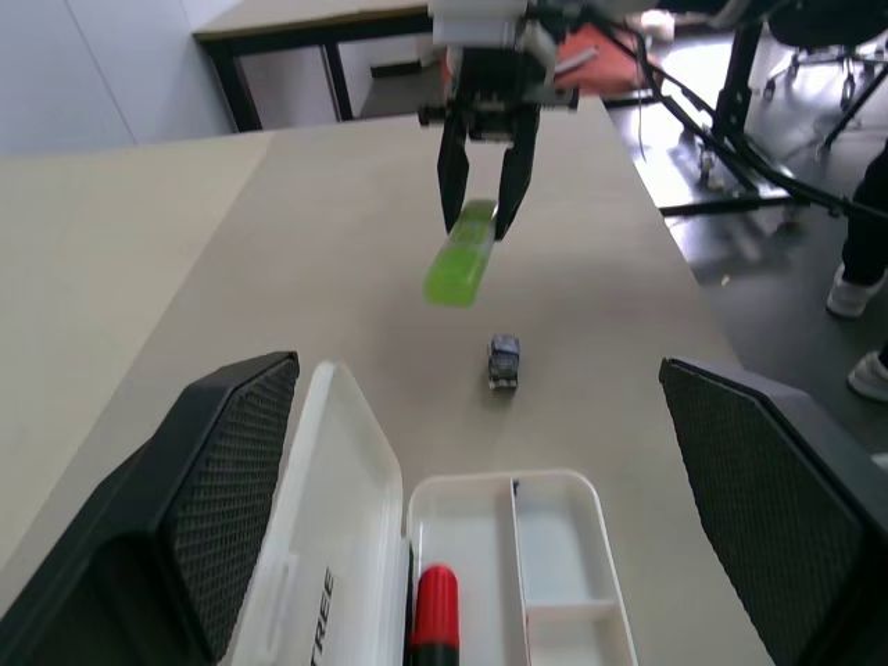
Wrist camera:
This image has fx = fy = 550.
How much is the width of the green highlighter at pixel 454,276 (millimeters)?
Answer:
24
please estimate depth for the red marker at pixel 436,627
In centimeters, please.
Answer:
19
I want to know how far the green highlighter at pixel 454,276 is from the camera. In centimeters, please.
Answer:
27
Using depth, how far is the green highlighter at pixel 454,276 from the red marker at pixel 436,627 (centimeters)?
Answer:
16
